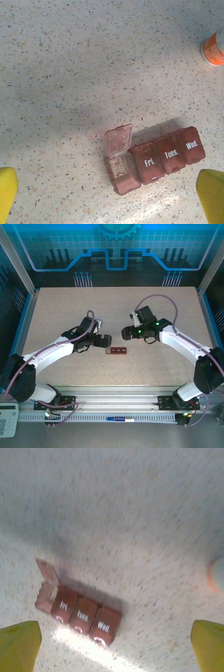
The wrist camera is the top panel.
Along where the gripper points, the separation between its tips and the containers at 155,160 is 0.082 m.
I need to move sideways to line up with the containers at 155,160, and the move is 0.052 m to the right.
